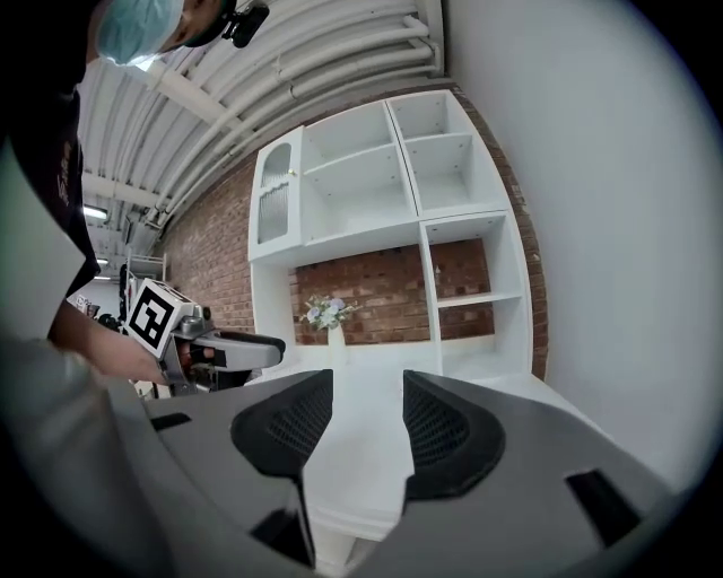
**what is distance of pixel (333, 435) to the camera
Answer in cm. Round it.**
Pixel (333, 435) sits about 31 cm away.

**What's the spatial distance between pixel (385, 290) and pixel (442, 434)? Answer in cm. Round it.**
Roughly 77 cm in a straight line.

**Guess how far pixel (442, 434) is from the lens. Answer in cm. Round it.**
That's 6 cm.

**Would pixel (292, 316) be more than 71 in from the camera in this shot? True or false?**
false

